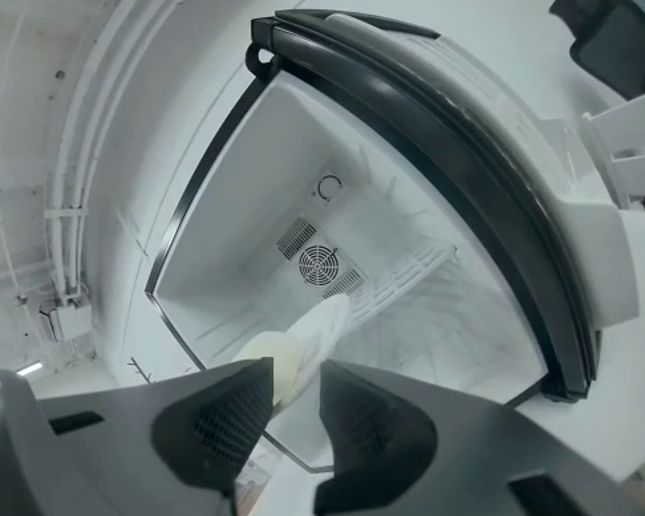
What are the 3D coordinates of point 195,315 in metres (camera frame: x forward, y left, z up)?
(0.304, 0.221, -0.101)

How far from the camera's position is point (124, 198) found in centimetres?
118.8

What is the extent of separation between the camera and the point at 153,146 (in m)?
1.006

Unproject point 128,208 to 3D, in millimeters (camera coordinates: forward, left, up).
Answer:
(1194, 1592, 419)

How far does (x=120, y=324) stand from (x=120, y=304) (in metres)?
0.376

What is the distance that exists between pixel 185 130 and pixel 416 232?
135.5cm

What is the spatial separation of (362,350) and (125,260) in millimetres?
2097

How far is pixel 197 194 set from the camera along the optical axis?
0.202 metres

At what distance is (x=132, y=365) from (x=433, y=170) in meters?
3.152

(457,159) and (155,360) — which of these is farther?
(155,360)

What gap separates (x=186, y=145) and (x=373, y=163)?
1275mm

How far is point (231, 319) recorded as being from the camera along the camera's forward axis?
0.356 metres

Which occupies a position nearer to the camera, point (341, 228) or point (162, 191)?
point (341, 228)

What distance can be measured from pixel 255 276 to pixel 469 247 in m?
0.406

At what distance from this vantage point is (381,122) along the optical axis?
0.427 ft

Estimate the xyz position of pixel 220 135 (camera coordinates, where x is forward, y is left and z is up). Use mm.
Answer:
(178, 105, 132)

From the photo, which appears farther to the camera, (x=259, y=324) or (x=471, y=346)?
(x=259, y=324)

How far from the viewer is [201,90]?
2.779ft

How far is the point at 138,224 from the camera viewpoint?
1.185 meters

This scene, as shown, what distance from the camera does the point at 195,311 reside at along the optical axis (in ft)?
1.014

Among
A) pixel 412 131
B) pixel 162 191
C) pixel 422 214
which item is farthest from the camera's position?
pixel 162 191

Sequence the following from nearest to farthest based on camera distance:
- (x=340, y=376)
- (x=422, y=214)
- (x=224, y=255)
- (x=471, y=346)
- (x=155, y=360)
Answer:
(x=340, y=376), (x=422, y=214), (x=471, y=346), (x=224, y=255), (x=155, y=360)

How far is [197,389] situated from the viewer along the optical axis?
0.193ft
